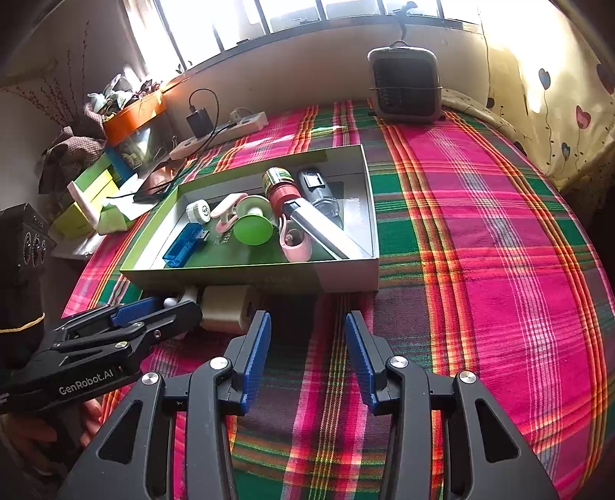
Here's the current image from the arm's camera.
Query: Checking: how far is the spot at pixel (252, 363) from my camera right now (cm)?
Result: About 8.0 cm.
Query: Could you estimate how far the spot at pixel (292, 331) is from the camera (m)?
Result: About 0.148 m.
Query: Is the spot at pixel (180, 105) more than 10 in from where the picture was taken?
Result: Yes.
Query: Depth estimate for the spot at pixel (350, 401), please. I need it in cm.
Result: About 11.1 cm.
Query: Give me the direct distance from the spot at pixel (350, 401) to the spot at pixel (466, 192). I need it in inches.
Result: About 8.3 in.
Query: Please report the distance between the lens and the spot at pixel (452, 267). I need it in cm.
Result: About 14.4 cm.
